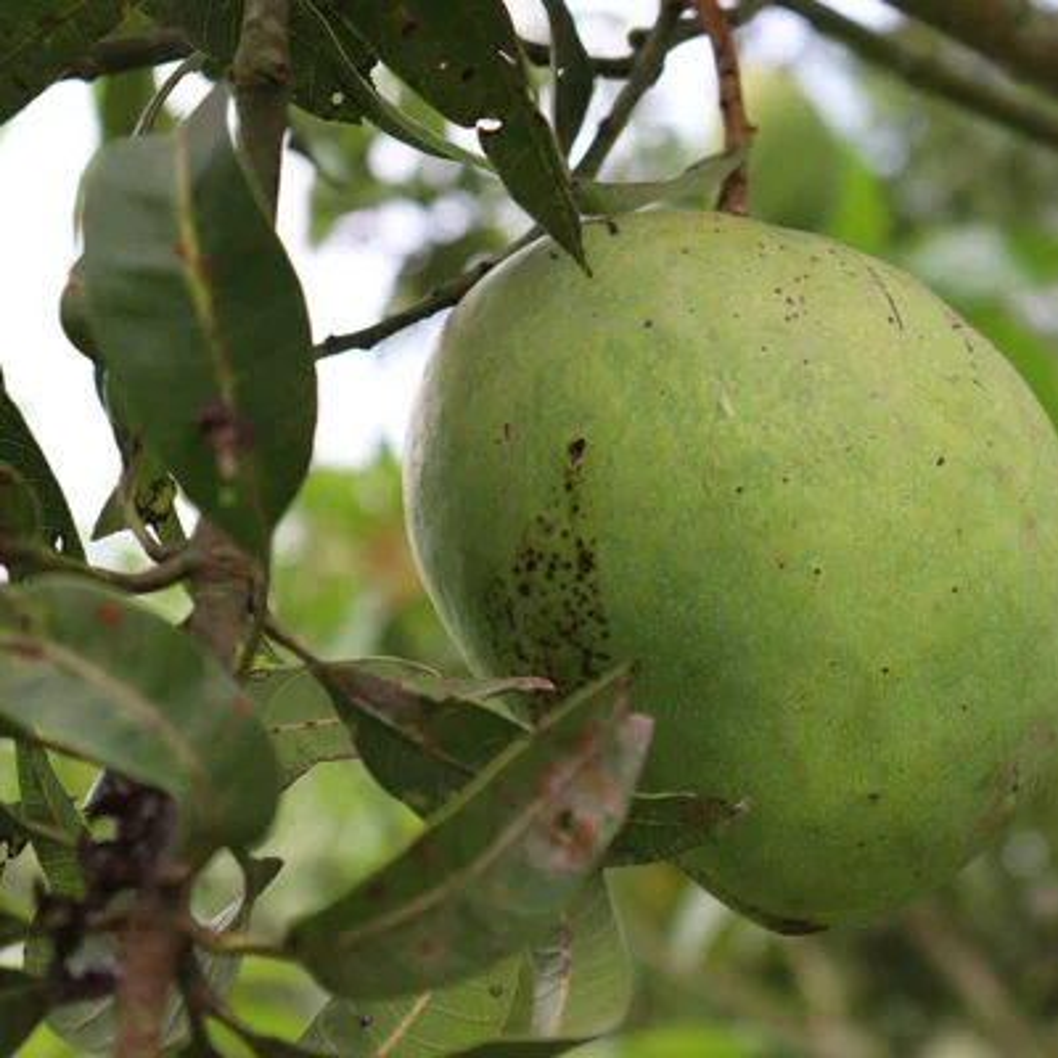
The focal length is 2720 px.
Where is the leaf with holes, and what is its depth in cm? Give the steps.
Position in the image: (199, 321)
Edge pixels: (152, 136), (268, 559)
Span in pixels = √((268 − 152)² + (559 − 136)²) = 439 px
Real span ≈ 5.8 cm
Depth = focal length × real span ÷ span in pixels = 2720 × 5.8 ÷ 439 = 35.9 cm
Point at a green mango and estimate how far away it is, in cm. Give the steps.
Position in the image: (765, 543)
Edge pixels: (495, 273), (1019, 802)
Span in pixels = √((1019 − 495)² + (802 − 273)²) = 745 px
Real span ≈ 12.0 cm
Depth = focal length × real span ÷ span in pixels = 2720 × 12.0 ÷ 745 = 43.8 cm
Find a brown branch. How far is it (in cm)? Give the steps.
Position in the image: (421, 305)
Edge pixels: (318, 355), (538, 236)
Span in pixels = √((538 − 318)² + (355 − 236)²) = 250 px
Real span ≈ 4.3 cm
Depth = focal length × real span ÷ span in pixels = 2720 × 4.3 ÷ 250 = 46.8 cm
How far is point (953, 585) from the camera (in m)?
0.44
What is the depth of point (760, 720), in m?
0.43
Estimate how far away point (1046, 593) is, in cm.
45.4
